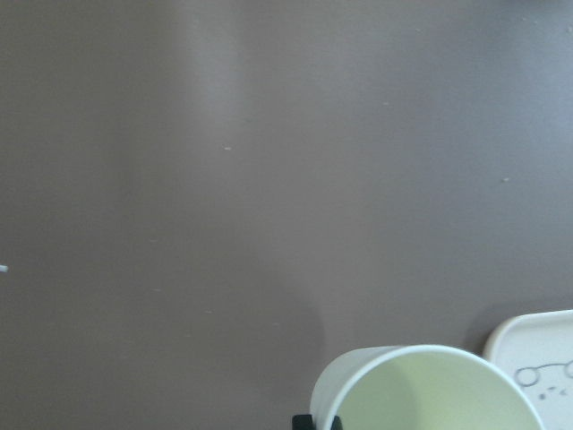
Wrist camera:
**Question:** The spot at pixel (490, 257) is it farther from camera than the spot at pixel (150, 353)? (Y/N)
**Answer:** Y

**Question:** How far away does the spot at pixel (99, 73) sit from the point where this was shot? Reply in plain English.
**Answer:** Close to 25.2 cm.

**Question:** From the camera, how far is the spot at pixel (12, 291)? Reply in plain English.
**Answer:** 22.1 cm.

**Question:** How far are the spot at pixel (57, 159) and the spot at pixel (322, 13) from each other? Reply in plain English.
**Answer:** About 20.0 cm, straight-line.

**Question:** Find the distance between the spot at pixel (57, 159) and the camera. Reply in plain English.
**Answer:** It's 23.7 cm away.

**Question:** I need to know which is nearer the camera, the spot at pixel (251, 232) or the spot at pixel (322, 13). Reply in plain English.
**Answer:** It's the spot at pixel (251, 232).

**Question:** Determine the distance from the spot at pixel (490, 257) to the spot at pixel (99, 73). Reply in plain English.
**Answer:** Just about 28.1 cm.

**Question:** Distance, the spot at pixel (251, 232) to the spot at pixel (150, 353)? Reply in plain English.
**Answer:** It's about 8.8 cm.

